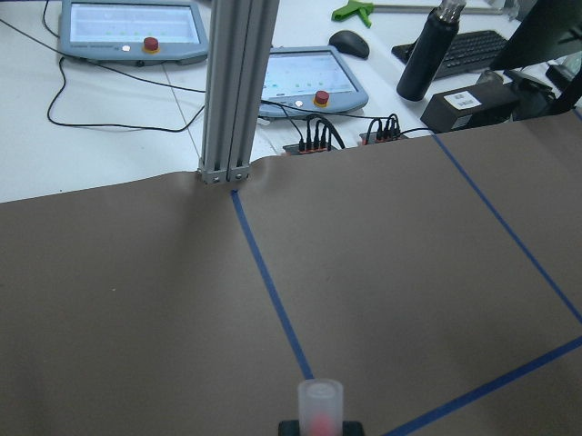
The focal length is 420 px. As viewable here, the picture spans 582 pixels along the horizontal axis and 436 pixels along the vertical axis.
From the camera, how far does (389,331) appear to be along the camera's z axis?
508 millimetres

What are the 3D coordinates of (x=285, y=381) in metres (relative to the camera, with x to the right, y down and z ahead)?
(-0.005, 0.171, 0.446)

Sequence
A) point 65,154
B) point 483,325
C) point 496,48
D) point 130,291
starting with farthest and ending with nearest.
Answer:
point 496,48 > point 65,154 > point 483,325 > point 130,291

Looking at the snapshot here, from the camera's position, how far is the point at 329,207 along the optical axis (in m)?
0.610

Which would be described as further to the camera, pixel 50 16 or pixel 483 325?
pixel 50 16

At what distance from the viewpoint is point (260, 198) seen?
59.3 cm

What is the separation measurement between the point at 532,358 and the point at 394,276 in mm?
194

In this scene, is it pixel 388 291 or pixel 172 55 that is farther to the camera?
pixel 172 55

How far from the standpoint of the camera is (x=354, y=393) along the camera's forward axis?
452 mm

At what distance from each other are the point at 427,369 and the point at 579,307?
0.273 metres

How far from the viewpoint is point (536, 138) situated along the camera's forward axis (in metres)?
0.833

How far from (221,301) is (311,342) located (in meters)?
0.113

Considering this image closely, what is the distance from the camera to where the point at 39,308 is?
441 mm

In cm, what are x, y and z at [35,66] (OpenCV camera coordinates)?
(-50.5, -30.2, 82.9)

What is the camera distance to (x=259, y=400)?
0.429 meters

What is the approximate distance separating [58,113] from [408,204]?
0.637 m

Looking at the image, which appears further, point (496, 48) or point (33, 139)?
point (496, 48)

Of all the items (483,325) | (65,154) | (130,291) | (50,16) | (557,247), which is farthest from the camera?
(50,16)

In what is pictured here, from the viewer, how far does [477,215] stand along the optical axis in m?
0.663

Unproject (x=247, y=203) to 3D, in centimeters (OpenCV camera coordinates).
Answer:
(-6.0, -2.2, 58.2)

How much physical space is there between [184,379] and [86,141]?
49.9 cm

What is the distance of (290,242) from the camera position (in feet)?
1.828

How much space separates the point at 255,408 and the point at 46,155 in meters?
0.551
